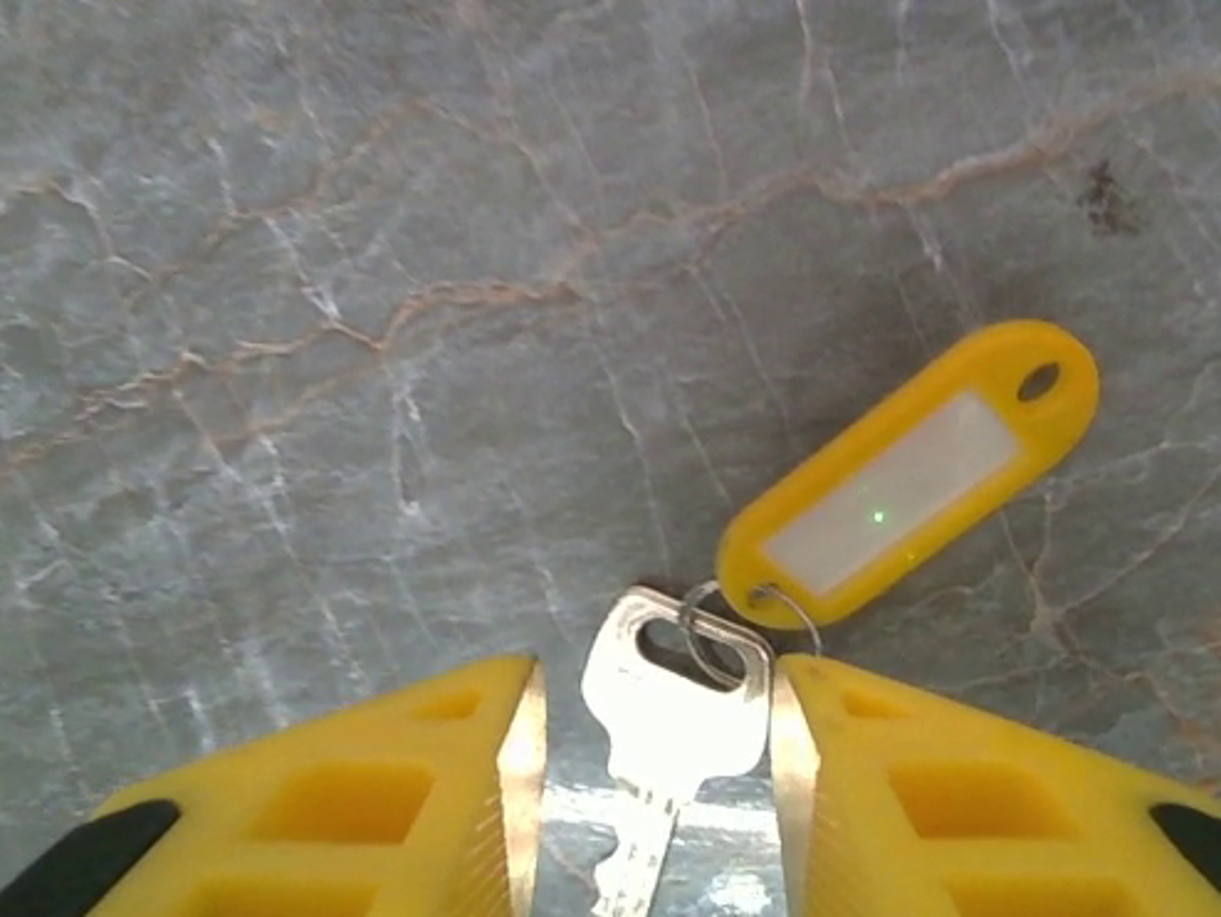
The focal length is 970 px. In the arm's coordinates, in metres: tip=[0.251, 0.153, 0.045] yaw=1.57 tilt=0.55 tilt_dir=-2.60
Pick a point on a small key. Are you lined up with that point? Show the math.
Small key: at (683, 732)
Where the gripper would land: (733, 617)
Offset right in the picture: about -0.006 m
Offset up in the picture: about -0.015 m
Picture right, in the arm's axes = (cos(yaw), sin(yaw)) = (cos(1.57), sin(1.57)) = (0.001, 1.000)
Picture up, in the arm's axes = (-sin(yaw), cos(yaw)) = (-1.000, 0.001)
Move = offset right * picture right + offset up * picture up = -0.006 * (0.001, 1.000) + (-0.015) * (-1.000, 0.001) = (0.015, -0.006) m
Goal = tip + move = (0.251, 0.153) + (0.015, -0.006) = (0.266, 0.147) m
Distance to move = sqrt(0.015^2 + (-0.006)^2) = 0.016 m
Lined up (within 0.02 m)? 0.016 < 0.02, so yes
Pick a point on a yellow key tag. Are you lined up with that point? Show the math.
Yellow key tag: at (1002, 406)
Where the gripper would land: (733, 617)
Offset right in the picture: about 0.032 m
Offset up in the picture: about 0.027 m
Picture right, in the arm's axes = (cos(yaw), sin(yaw)) = (cos(1.57), sin(1.57)) = (0.001, 1.000)
Picture up, in the arm's axes = (-sin(yaw), cos(yaw)) = (-1.000, 0.001)
Move = offset right * picture right + offset up * picture up = 0.032 * (0.001, 1.000) + 0.027 * (-1.000, 0.001) = (-0.027, 0.032) m
Goal = tip + move = (0.251, 0.153) + (-0.027, 0.032) = (0.224, 0.185) m
Distance to move = sqrt((-0.027)^2 + 0.032^2) = 0.042 m
Lined up (within 0.02 m)? 0.042 >= 0.02, so no
